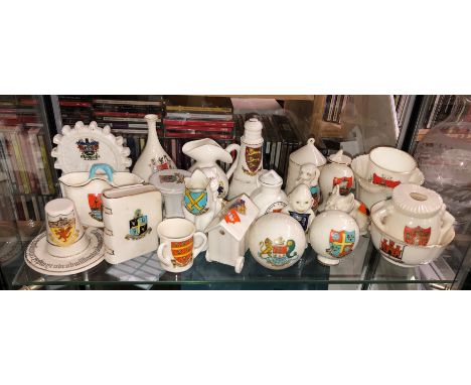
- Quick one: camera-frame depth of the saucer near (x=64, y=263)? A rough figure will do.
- 25 inches
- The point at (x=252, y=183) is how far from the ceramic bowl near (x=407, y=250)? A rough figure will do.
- 6 inches
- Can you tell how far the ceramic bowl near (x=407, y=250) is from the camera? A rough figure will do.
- 24 inches
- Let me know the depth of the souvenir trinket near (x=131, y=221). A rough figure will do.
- 24 inches
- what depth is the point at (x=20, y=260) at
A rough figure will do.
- 25 inches
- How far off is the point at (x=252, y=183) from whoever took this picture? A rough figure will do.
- 27 inches
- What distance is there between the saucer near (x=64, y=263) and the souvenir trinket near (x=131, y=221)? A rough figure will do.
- 3 inches
